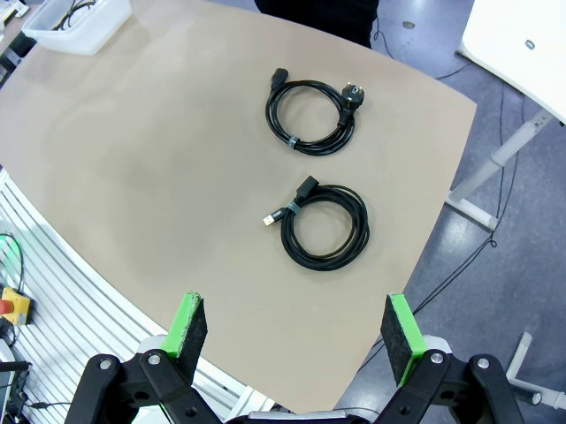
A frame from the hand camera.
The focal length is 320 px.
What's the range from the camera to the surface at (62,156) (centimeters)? Around 54.0 centimeters.
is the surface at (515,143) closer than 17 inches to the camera No
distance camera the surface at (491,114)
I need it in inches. It's roughly 56.9 inches from the lens.
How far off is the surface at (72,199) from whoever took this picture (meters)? The camera is 0.510 meters from the surface at (72,199).
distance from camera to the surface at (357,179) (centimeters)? About 47.1 centimeters from the camera.
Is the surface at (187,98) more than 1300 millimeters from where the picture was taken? No
